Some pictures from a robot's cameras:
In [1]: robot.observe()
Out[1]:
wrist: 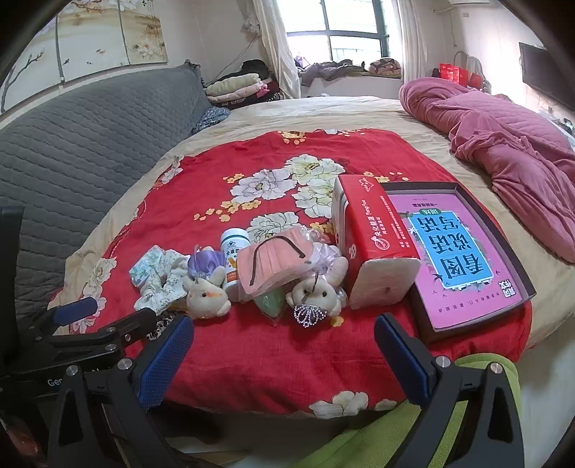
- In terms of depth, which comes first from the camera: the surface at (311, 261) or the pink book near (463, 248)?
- the surface at (311, 261)
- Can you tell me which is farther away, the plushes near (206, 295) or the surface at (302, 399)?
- the plushes near (206, 295)
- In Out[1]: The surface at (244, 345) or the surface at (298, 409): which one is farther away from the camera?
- the surface at (244, 345)
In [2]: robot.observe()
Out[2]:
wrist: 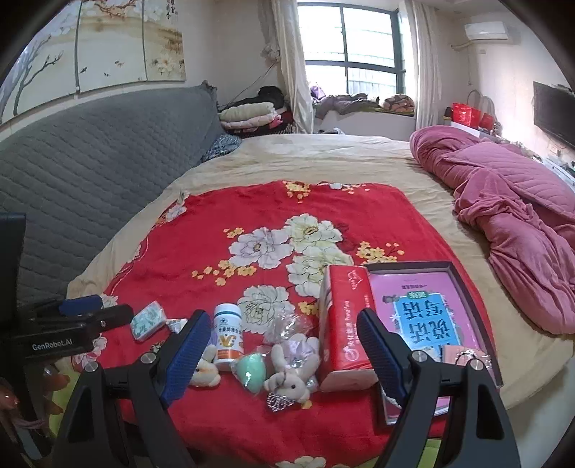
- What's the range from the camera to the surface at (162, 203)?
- 819 mm
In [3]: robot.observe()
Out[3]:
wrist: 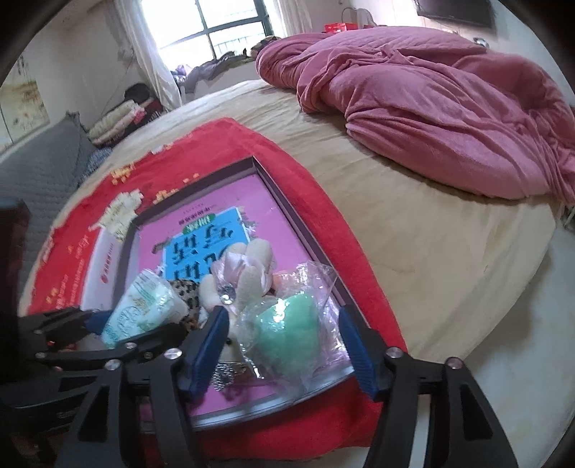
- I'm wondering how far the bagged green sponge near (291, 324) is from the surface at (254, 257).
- 60 mm
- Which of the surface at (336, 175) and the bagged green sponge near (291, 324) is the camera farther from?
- the surface at (336, 175)
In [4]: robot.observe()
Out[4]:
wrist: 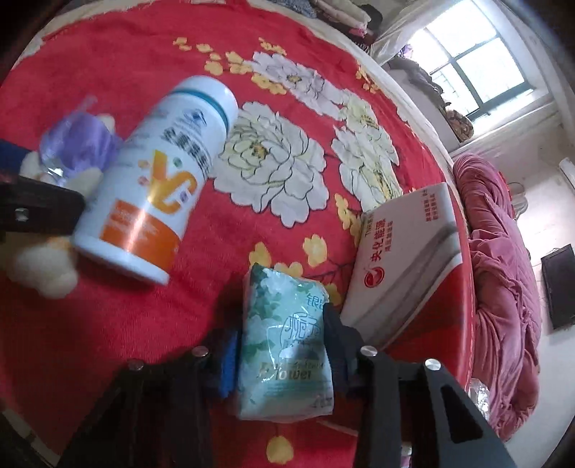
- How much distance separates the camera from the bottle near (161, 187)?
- 72 mm
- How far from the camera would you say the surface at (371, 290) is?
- 133 mm
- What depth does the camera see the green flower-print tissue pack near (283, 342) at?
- 89 mm
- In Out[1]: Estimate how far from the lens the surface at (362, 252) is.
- 214 mm
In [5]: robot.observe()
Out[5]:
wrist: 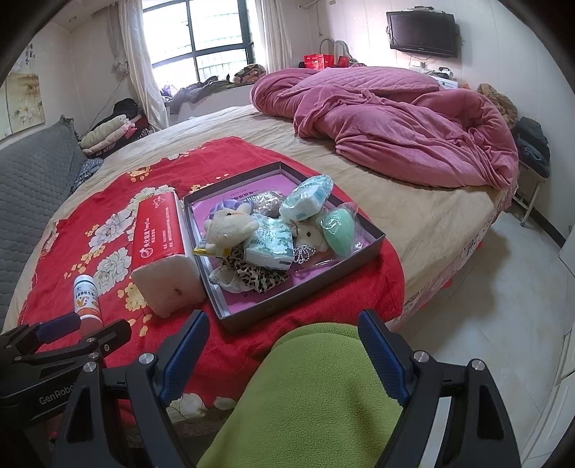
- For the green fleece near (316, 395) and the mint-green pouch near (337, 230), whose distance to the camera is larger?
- the mint-green pouch
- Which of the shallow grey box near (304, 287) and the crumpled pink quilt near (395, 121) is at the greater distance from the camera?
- the crumpled pink quilt
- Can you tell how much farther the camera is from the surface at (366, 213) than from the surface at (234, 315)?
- 145 mm
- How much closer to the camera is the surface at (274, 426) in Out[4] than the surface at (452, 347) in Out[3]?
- 53 mm
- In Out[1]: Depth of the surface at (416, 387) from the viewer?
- 63 mm
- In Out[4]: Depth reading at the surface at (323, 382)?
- 90 mm
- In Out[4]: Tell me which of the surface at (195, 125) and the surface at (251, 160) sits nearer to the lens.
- the surface at (195, 125)
